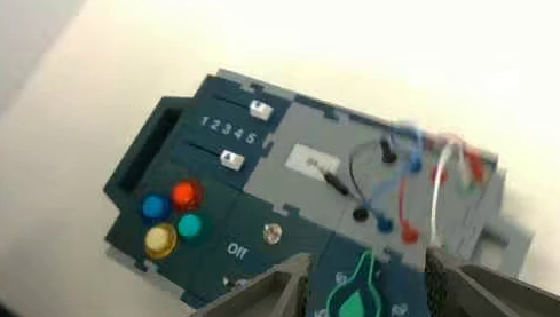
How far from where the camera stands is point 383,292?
0.37 metres

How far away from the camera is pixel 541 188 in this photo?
43.5cm

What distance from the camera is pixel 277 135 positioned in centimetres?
46.7

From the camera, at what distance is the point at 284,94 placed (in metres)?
0.48

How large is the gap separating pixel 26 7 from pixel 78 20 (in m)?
0.07

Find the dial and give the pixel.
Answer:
(353,301)

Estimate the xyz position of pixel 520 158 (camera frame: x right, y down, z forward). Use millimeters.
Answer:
(237, 0, 455)

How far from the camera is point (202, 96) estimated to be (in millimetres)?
521

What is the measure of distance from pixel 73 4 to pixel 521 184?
0.71 metres

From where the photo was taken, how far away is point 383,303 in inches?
14.16

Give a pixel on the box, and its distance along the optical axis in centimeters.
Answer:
(267, 187), 44.7 centimeters

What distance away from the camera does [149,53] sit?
2.346ft

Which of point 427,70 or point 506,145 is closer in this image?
point 506,145

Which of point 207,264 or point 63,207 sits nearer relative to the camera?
point 207,264

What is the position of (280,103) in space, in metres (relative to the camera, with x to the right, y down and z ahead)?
(0.002, -0.053, 0.481)

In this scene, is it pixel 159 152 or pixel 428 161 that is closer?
pixel 428 161

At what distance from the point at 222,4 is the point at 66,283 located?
41.5 centimetres

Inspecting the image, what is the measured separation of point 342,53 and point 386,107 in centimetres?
9.7

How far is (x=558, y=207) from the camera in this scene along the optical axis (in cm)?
42.2
